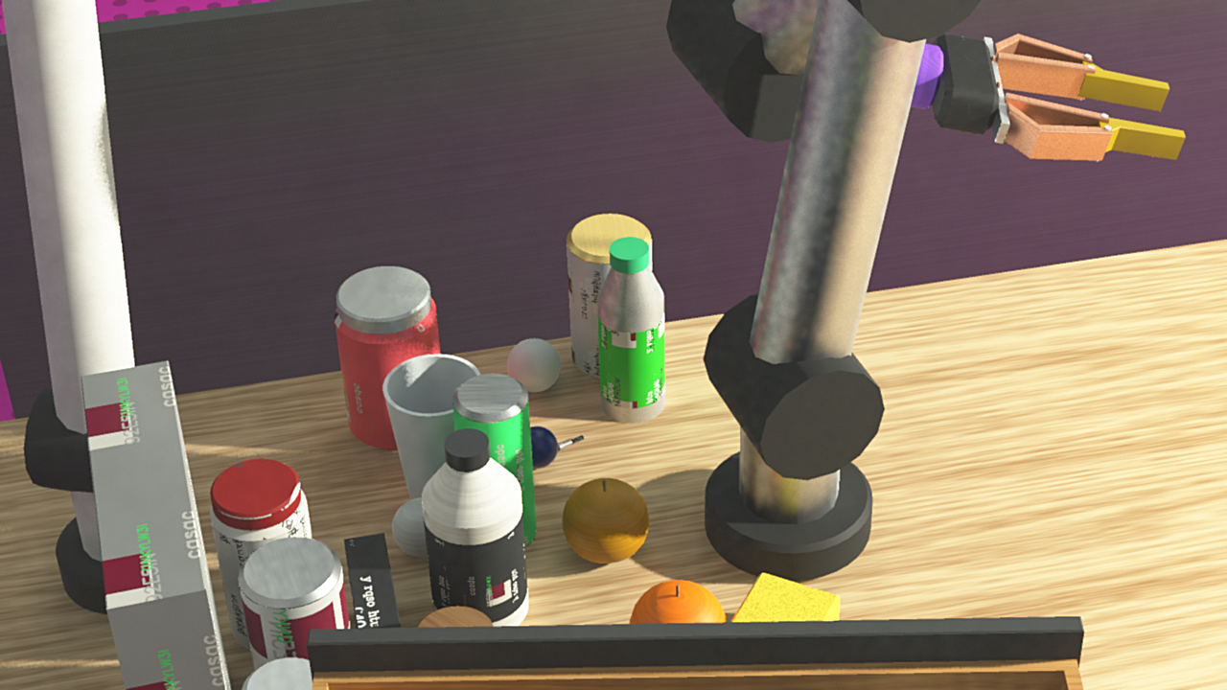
Seen from the camera, the bottle @ x=475, y=532 lies at a depth of 1.4 m.
The actual distance between the point at x=455, y=347 and the can @ x=290, y=596 is close to 0.7 m.
The distance between the camera and the can @ x=290, y=596 comes out to 1.3 m.
Out of the point at x=455, y=347 and the box @ x=150, y=534, closest to the camera is the box @ x=150, y=534.
The point at x=693, y=507 is at a depth of 1.6 m.
The estimated distance from the box @ x=150, y=534 to the bottle @ x=475, y=532 is 0.3 m.
The point at x=364, y=618 lies at a distance from the point at x=917, y=195 of about 0.8 m.
Relative to the camera, the point at x=917, y=195 sits at a depth of 2.0 m.
